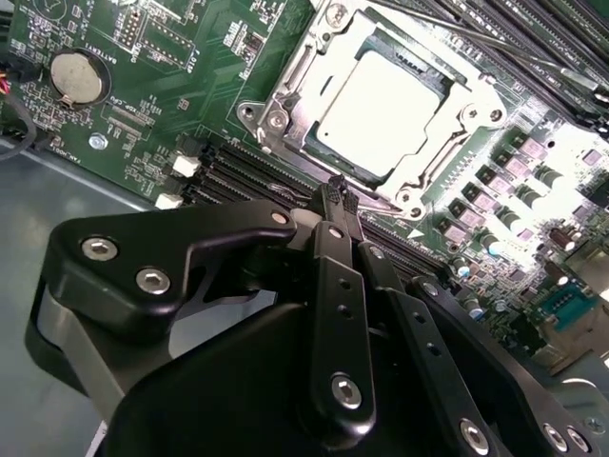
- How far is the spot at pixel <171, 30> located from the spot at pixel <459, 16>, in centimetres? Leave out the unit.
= 11.3
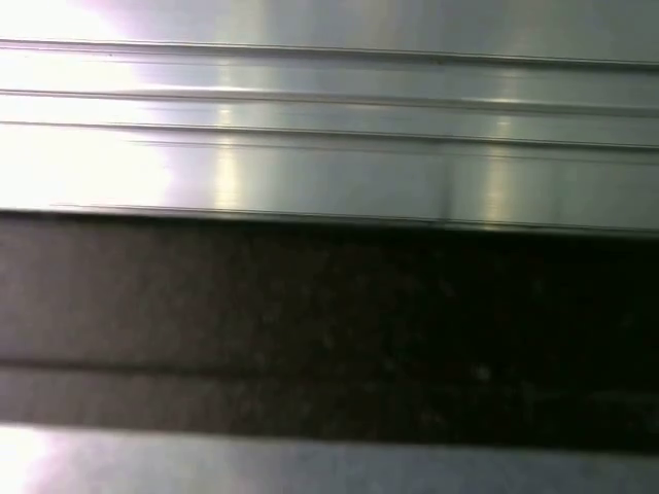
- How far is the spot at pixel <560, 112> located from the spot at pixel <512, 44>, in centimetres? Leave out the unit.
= 4.0
